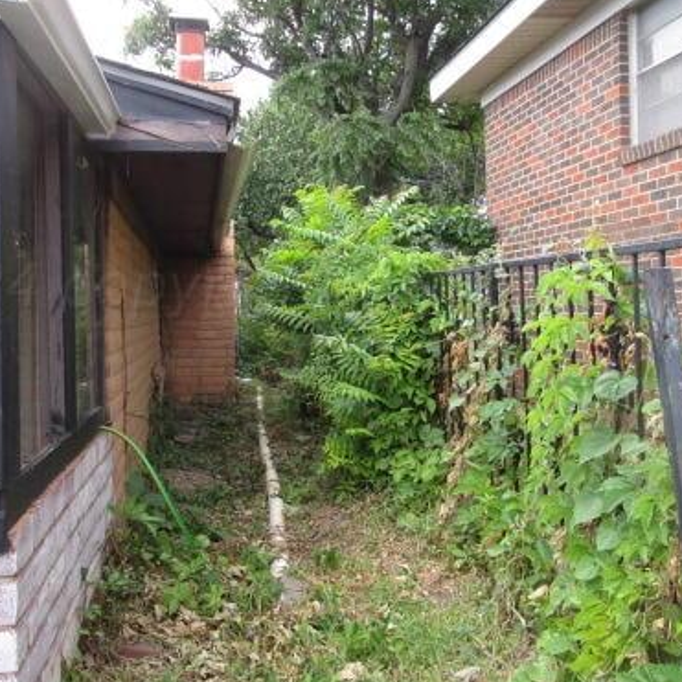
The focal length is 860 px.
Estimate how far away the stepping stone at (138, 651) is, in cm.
326.3
